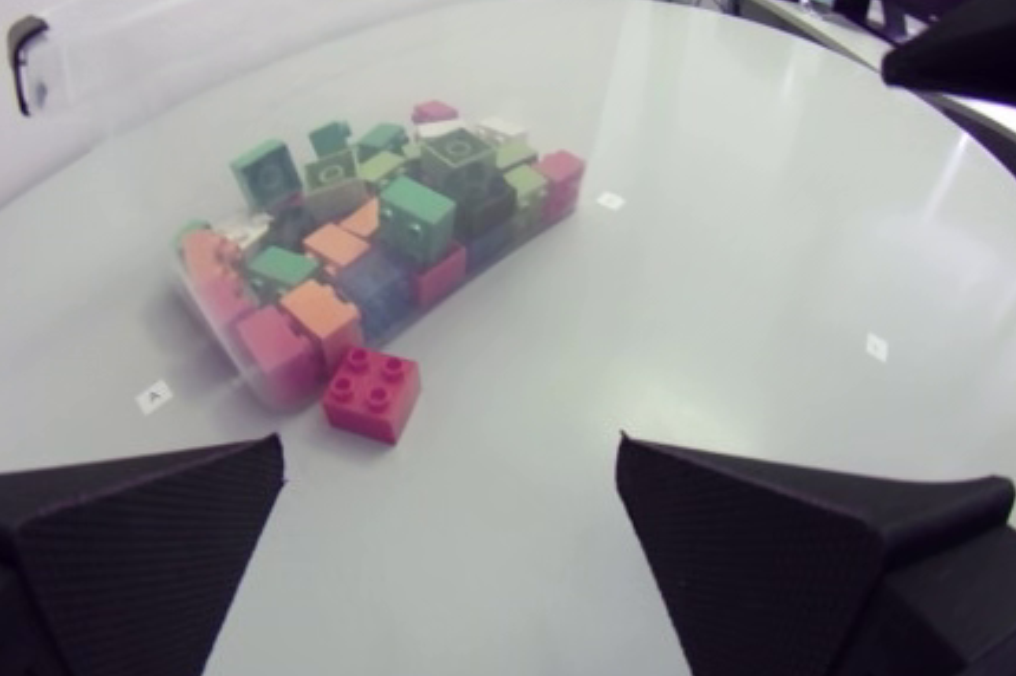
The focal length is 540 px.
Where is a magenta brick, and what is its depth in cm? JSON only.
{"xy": [372, 388], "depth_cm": 21.2}
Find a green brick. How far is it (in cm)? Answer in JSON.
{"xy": [414, 230], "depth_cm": 22.2}
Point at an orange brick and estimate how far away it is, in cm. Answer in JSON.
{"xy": [324, 315], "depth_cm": 21.1}
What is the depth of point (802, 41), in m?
0.68
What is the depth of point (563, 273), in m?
0.29
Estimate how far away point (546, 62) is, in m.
0.21
